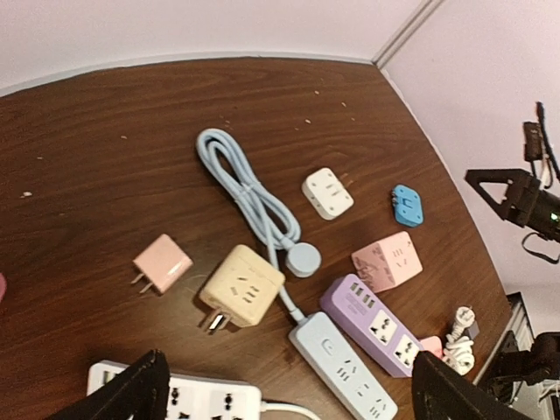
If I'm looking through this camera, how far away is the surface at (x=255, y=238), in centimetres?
Around 34.3 cm.
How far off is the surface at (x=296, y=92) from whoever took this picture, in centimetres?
48.0 cm.
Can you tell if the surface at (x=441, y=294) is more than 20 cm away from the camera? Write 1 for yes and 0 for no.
1
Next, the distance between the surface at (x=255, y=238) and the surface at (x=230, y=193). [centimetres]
6.0 cm
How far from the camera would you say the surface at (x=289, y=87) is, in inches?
Depth: 18.8 in.
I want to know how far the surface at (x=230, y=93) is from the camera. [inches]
That's 16.4 in.
